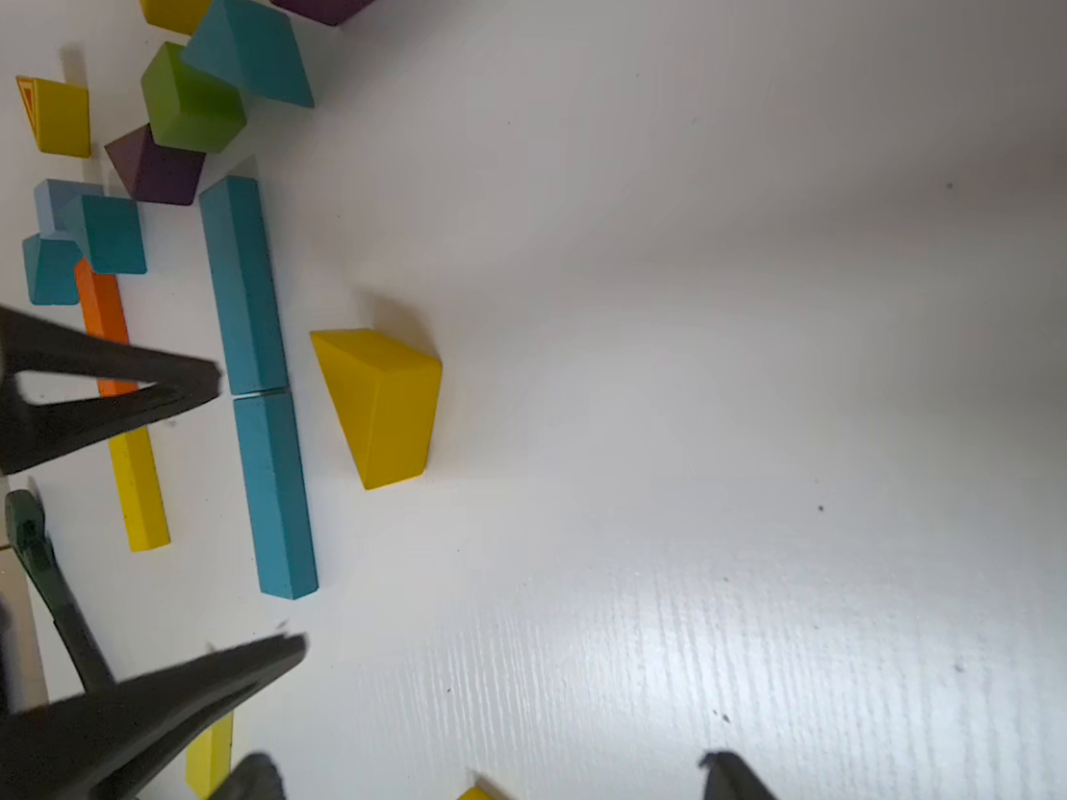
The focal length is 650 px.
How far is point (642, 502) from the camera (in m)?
0.19
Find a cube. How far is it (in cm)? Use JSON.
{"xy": [190, 100], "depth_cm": 27.5}
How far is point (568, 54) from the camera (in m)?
0.18
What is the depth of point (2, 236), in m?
0.51
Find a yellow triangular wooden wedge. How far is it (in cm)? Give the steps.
Location: (383, 406)
Endpoints: (338, 413), (441, 378)
Size in pixels = √((441 - 338)² + (413 - 378)²) = 109 px
Actual size ≈ 3.8 cm
Depth = focal length · actual size / size in pixels = 650 · 3.8 / 109 = 22.7 cm
